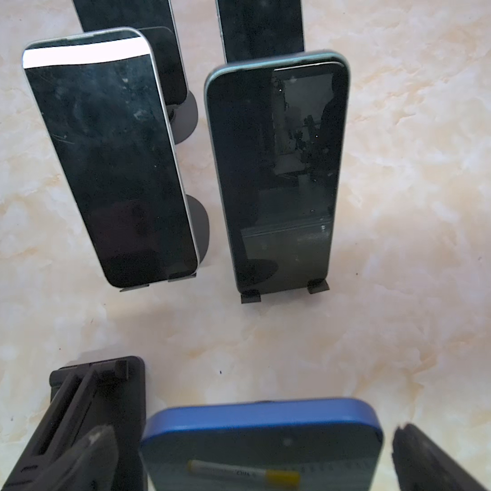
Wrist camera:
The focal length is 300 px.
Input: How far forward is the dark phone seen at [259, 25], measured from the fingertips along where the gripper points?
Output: 252 mm
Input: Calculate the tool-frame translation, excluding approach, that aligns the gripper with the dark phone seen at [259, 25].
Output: right 10 mm; up 146 mm
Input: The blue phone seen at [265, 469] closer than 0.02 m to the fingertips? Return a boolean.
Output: true
